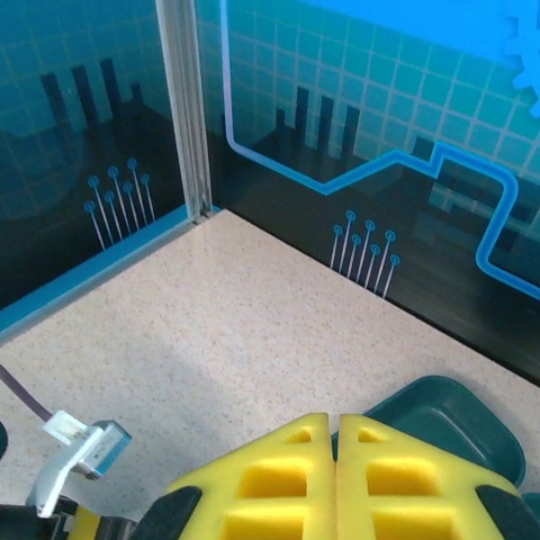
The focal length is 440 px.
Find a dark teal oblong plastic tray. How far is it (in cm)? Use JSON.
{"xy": [434, 410], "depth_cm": 60.2}
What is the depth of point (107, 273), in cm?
74.2
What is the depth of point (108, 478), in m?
0.505
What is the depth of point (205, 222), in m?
0.847
